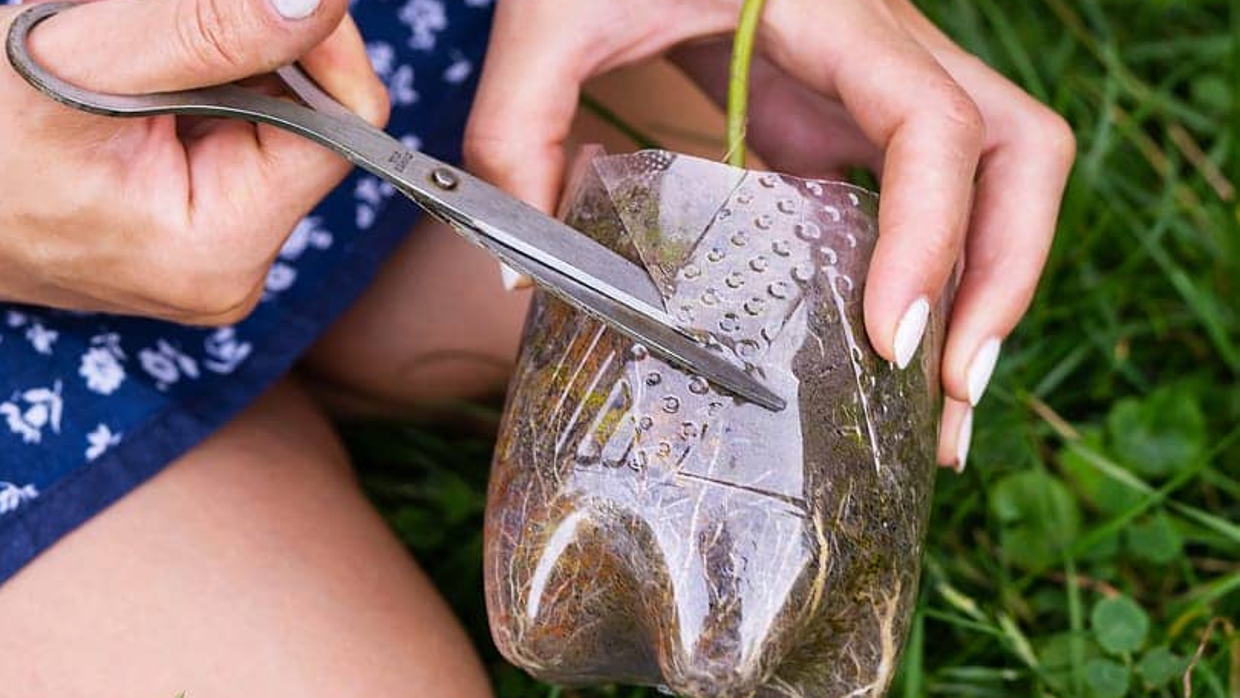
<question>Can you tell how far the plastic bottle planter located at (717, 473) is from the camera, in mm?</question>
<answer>705 mm</answer>
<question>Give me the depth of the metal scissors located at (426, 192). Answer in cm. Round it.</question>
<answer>70 cm</answer>
